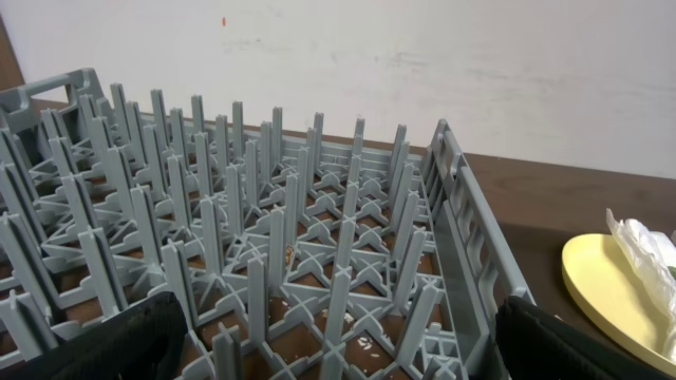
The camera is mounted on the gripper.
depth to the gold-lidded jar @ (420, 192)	not in view
measured depth of the rack @ (364, 343)	0.264 m
